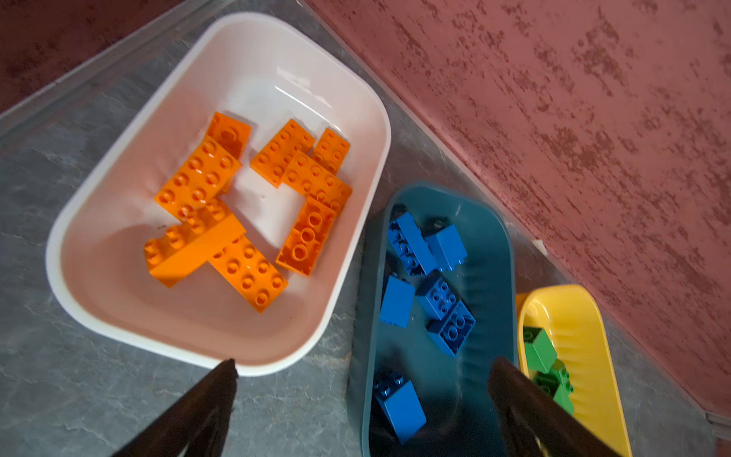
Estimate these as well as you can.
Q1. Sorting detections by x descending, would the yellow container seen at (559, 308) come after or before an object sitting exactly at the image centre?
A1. Before

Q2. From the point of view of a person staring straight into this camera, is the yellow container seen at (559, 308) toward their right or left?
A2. Left

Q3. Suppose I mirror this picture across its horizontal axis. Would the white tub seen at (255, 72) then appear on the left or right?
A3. Left

